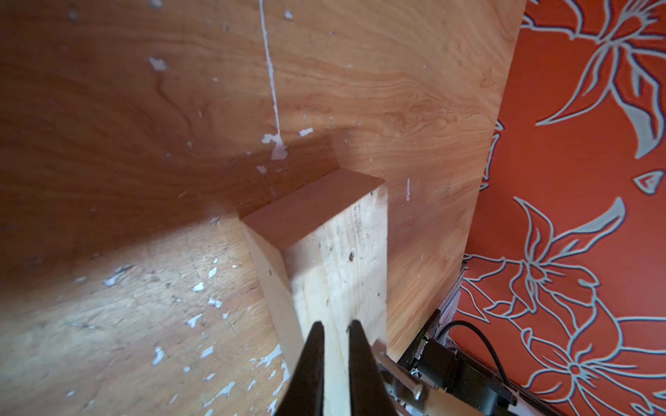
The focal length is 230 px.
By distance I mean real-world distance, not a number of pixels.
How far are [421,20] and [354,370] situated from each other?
0.24 m

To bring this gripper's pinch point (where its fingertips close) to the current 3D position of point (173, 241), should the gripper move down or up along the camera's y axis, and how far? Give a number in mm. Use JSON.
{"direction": "up", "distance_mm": 34}

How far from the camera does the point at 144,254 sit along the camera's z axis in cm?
9.4

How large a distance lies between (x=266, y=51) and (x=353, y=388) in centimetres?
13.0

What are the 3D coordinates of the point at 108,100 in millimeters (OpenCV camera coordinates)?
(-75, -31, 76)

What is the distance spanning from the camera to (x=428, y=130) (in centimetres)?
25.9

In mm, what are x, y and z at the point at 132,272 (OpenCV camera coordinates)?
(-81, 27, 92)

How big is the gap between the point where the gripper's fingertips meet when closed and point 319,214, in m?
0.05

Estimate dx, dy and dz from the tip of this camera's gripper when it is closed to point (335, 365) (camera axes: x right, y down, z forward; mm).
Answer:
(-1, 48, 55)

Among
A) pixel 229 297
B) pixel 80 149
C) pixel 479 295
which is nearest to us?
pixel 80 149

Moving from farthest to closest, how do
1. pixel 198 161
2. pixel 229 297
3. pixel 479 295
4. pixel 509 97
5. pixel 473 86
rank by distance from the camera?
pixel 479 295 > pixel 509 97 > pixel 473 86 > pixel 229 297 > pixel 198 161

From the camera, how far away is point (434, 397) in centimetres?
19.2

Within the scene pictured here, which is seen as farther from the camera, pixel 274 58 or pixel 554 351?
pixel 554 351

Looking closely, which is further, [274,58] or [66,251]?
[274,58]

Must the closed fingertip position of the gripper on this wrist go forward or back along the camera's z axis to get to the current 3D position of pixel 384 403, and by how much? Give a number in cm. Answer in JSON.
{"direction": "back", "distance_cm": 3.7}

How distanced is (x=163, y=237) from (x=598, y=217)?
73.1cm

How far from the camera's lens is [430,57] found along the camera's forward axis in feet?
0.74

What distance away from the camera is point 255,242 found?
0.12m

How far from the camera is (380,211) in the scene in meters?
0.14

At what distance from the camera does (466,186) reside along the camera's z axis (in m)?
0.45

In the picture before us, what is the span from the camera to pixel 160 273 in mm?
100

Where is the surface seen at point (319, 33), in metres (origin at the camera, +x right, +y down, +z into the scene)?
(-0.010, -0.086, 0.128)

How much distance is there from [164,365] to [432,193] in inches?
12.23

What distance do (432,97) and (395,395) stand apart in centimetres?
27.4

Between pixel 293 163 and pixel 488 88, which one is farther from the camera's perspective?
pixel 488 88

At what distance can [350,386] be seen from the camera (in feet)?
0.26

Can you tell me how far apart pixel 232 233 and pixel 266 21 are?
0.10 metres
